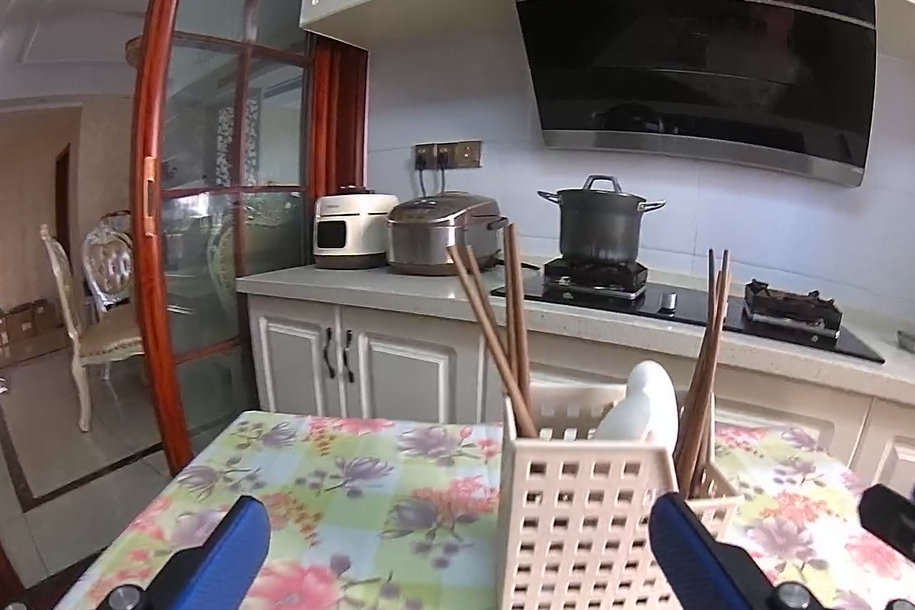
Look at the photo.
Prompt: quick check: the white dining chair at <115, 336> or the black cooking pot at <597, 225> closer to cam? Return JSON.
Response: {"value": "black cooking pot"}

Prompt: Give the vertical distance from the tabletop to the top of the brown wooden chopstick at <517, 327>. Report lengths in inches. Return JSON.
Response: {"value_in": 9.5}

